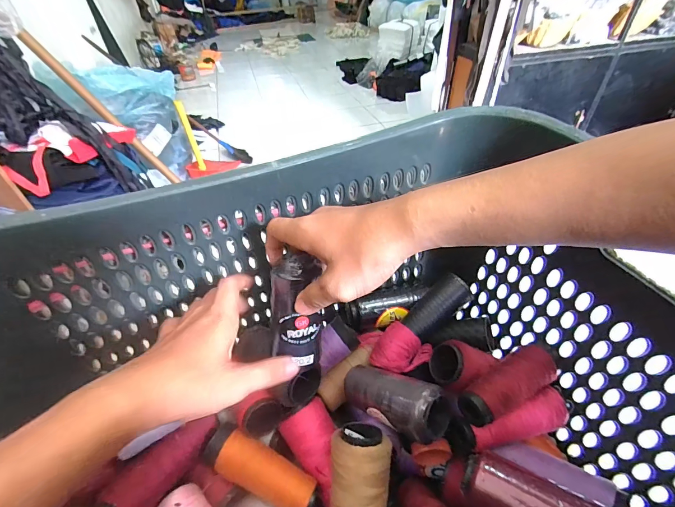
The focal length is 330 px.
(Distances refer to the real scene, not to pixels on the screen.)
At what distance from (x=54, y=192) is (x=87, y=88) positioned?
0.619m

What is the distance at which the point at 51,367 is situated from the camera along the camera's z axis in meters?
0.310

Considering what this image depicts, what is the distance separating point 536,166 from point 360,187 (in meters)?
0.186

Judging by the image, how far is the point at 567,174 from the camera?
16.8 centimetres

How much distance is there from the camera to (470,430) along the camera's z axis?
12.29 inches

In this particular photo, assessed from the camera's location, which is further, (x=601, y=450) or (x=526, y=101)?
(x=526, y=101)

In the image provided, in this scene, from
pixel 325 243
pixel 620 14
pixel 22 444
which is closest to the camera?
pixel 22 444

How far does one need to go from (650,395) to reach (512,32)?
1.177 m

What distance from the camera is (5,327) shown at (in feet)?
0.918

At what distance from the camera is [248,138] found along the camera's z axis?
7.669 feet

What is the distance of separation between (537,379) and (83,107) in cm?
186.5

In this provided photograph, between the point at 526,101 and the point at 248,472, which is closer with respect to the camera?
the point at 248,472

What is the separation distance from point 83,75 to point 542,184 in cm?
176.4

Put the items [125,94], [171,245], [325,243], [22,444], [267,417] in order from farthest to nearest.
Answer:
[125,94]
[267,417]
[171,245]
[325,243]
[22,444]

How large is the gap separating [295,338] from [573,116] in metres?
1.600

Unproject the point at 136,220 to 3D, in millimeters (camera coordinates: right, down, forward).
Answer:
(-166, -28, 277)

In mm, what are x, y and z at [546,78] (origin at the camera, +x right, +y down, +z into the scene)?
(777, -648, 1243)

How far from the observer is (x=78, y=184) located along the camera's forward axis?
1014 millimetres

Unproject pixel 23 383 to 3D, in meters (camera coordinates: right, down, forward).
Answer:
(-0.273, 0.113, 0.291)

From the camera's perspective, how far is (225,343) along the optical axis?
0.831 feet

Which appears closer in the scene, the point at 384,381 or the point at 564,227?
the point at 564,227

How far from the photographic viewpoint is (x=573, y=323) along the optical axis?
12.52 inches

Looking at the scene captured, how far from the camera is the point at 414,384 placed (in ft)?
1.057
